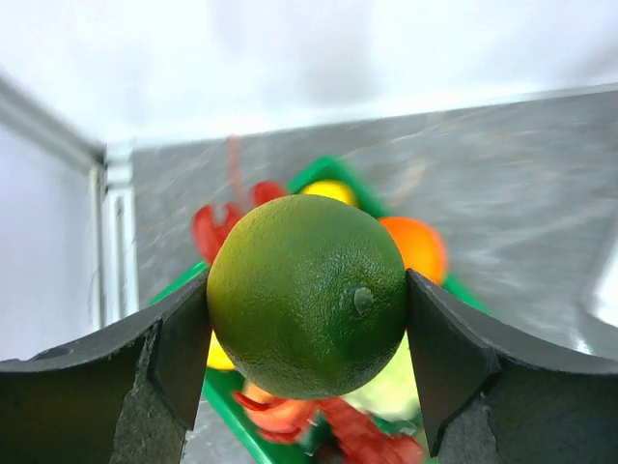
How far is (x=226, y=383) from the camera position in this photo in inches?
14.14

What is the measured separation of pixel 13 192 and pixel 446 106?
1.580ft

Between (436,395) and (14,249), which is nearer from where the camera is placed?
(436,395)

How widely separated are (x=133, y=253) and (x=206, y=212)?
15.9 cm

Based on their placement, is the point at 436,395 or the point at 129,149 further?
the point at 129,149

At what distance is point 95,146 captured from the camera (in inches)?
18.43

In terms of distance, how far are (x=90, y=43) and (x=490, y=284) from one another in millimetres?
461

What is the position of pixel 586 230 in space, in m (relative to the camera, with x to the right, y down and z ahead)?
(0.322, -0.004, 0.443)

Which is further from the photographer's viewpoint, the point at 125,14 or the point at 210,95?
the point at 210,95

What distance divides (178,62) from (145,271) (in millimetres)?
227

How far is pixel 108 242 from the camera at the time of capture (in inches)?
18.32

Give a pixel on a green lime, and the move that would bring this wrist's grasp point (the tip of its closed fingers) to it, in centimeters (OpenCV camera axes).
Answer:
(307, 294), offset (0.0, -0.1, -3.7)

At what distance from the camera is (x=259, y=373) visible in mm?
119

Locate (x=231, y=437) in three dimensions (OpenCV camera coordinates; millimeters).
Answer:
(-88, 214, 394)

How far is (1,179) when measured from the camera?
0.343 m

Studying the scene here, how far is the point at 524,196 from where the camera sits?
0.451 m

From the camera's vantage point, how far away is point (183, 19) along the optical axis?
0.306 meters

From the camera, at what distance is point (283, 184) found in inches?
17.76
